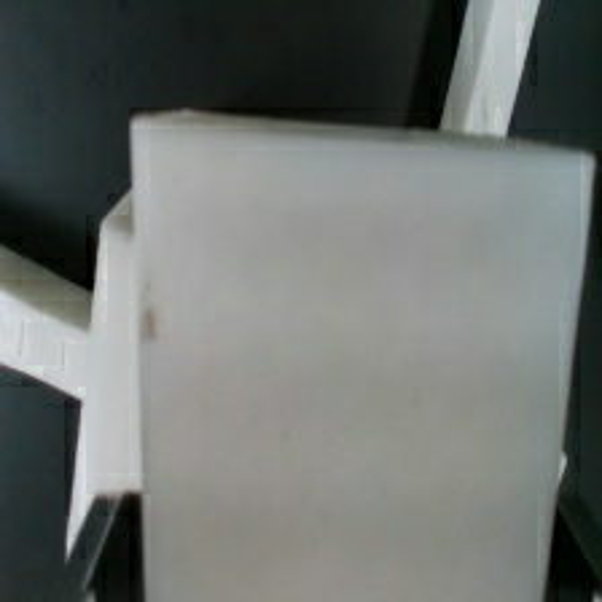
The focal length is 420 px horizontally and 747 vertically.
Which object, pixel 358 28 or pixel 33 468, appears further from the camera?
pixel 33 468

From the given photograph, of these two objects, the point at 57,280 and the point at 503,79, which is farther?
the point at 57,280

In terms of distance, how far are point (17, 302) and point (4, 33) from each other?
0.250 feet

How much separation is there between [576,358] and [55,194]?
303mm

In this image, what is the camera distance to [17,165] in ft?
0.724

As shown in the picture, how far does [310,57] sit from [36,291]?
0.503ft

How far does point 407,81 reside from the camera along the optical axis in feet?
0.737

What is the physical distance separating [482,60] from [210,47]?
131 mm

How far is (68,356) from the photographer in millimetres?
208

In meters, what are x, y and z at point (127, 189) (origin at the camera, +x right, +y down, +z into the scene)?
(-0.094, -0.032, 0.226)

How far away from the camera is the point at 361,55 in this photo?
221 mm

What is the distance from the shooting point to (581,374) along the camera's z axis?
0.856 ft

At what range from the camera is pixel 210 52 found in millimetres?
217

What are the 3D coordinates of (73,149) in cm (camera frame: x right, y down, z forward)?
(-12.0, -4.3, 22.1)

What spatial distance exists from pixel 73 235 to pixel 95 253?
12mm

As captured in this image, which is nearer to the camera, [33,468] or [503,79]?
[503,79]

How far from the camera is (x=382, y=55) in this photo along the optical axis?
8.72 inches

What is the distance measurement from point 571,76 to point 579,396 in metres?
0.110

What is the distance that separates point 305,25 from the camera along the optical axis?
8.54 inches

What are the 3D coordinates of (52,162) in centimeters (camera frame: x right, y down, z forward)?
(-13.1, -3.9, 22.1)

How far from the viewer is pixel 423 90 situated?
8.89 inches
